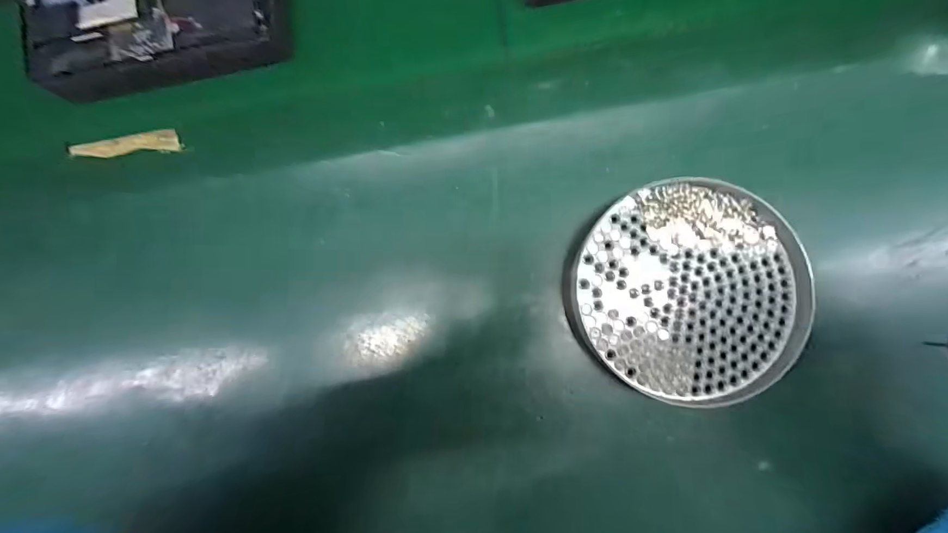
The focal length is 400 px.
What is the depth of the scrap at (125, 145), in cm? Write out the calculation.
Opposite edges: (67, 149), (179, 139)
Actual size ≈ 7.0 cm
Size in the image = √((179 − 67)² + (149 − 139)²) = 112 px
Distance = focal length × actual size ÷ size in the image = 400 × 7.0 ÷ 112 = 25.0 cm
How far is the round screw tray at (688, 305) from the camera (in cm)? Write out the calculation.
Opposite edges: (562, 291), (815, 291)
Actual size ≈ 13.5 cm
Size in the image = 815 − 562 = 253 px
Distance = focal length × actual size ÷ size in the image = 400 × 13.5 ÷ 253 = 21.3 cm
